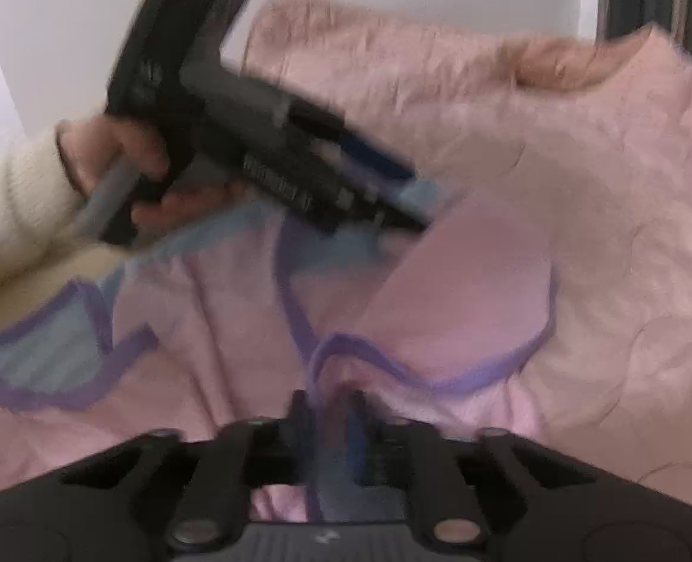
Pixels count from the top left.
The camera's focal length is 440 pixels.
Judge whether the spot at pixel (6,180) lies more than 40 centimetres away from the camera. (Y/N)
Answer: N.
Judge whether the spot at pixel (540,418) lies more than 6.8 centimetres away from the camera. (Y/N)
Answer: Y.
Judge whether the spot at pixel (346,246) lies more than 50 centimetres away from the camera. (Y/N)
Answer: N.
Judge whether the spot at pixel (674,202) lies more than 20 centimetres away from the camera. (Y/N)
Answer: Y.
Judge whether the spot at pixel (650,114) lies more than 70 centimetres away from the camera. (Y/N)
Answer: N.
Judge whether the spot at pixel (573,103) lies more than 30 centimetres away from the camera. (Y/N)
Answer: Y.
